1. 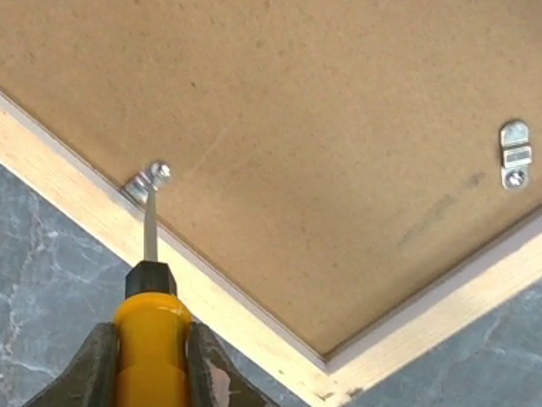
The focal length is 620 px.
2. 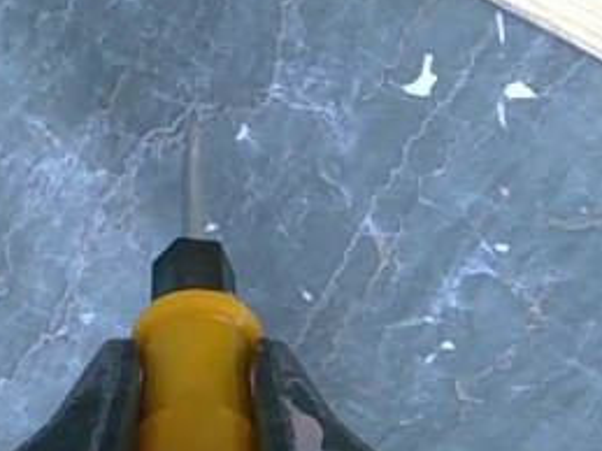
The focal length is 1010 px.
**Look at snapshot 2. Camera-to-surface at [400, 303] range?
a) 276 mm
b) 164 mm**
a)

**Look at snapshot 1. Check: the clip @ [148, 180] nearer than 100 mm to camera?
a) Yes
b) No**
b)

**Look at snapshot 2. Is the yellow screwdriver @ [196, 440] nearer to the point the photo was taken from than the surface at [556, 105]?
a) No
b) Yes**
b)

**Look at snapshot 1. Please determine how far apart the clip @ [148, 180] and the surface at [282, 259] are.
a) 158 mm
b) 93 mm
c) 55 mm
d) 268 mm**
c)

